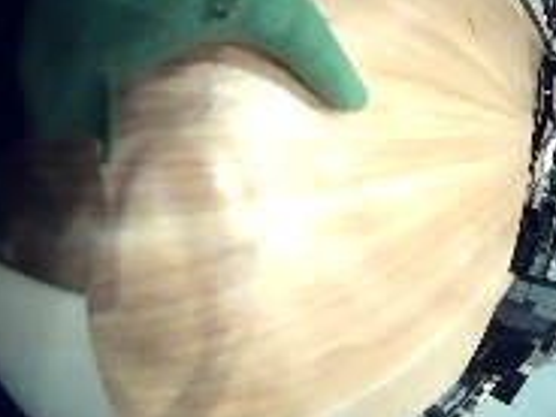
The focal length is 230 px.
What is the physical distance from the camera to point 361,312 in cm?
10.4

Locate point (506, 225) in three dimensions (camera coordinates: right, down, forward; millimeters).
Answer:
(230, 40, 166)

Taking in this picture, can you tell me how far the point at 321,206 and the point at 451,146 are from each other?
83 millimetres

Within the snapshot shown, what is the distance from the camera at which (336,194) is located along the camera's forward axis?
0.255 ft

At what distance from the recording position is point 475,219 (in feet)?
0.42

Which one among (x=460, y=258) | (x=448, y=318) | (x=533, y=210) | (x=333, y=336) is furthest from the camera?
(x=533, y=210)

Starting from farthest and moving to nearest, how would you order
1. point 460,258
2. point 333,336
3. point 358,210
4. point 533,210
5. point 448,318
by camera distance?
point 533,210 > point 448,318 > point 460,258 > point 333,336 > point 358,210

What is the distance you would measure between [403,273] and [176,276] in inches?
3.96

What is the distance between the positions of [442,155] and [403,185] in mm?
33

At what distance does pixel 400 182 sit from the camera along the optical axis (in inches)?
3.41

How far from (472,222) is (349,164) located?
4.93 inches

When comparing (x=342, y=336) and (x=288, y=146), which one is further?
(x=342, y=336)

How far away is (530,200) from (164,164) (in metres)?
0.63

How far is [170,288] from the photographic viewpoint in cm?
7.1

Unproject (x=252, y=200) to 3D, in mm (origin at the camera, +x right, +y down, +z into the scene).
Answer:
(-8, -2, 69)

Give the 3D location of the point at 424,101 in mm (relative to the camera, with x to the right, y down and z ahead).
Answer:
(65, -45, 78)

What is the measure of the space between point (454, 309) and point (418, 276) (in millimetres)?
101

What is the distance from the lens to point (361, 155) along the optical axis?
0.248 ft

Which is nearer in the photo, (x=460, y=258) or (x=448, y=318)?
(x=460, y=258)

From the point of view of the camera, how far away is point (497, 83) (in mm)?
97

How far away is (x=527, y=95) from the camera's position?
0.13 metres

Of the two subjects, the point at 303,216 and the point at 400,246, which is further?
the point at 400,246

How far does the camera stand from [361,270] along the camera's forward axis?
9.4 cm
